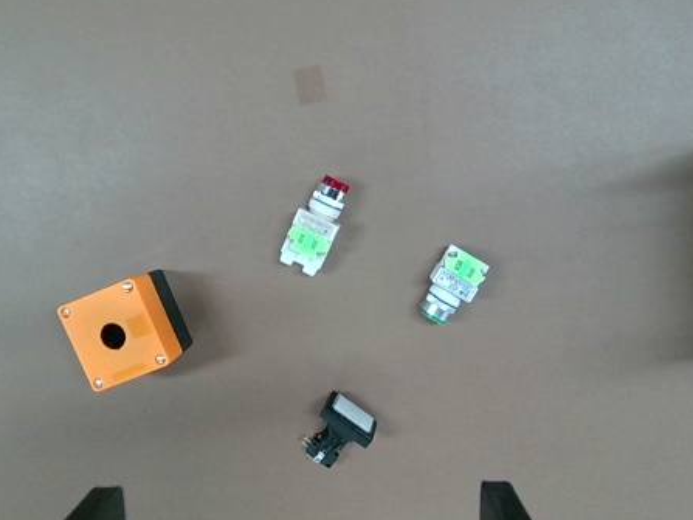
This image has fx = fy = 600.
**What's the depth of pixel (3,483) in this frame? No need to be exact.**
0.57 m

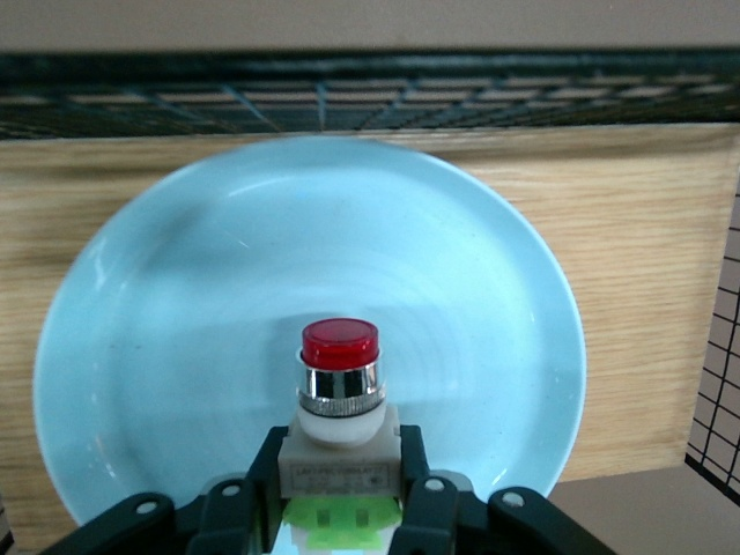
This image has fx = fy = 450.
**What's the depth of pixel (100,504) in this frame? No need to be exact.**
0.16 m

